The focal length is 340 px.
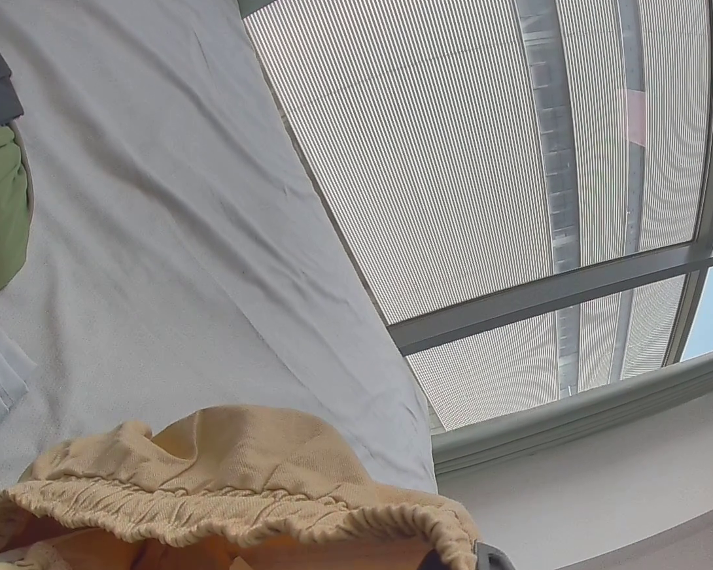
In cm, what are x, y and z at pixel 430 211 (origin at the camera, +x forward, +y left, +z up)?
(130.8, -27.3, 28.9)

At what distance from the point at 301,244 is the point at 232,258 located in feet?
1.023

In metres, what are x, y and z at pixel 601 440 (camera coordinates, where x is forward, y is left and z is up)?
(1.609, -1.532, -0.949)

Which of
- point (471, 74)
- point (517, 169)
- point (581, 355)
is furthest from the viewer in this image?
point (581, 355)

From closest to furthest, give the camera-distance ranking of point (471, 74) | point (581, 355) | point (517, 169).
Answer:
point (471, 74)
point (517, 169)
point (581, 355)

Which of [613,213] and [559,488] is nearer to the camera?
[613,213]

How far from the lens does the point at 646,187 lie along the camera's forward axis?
113.7 centimetres

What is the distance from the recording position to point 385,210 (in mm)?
1315

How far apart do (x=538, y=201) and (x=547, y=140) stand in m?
0.244

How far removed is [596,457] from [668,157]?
176.2 centimetres

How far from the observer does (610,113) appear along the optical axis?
101.9 centimetres

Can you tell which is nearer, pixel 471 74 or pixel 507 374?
pixel 471 74

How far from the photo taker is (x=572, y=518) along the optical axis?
134.7 centimetres

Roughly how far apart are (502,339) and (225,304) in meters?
1.337

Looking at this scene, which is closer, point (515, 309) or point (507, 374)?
point (515, 309)

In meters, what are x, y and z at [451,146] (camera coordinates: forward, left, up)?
(1.175, -0.308, 0.502)

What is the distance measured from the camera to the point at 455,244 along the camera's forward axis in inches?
54.25

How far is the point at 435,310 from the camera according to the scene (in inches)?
61.30

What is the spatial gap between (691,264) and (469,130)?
1.238 meters

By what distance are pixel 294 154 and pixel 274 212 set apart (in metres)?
0.340

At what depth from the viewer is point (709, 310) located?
4.278 feet

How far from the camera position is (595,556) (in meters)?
1.116

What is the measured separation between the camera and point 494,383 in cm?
164.3
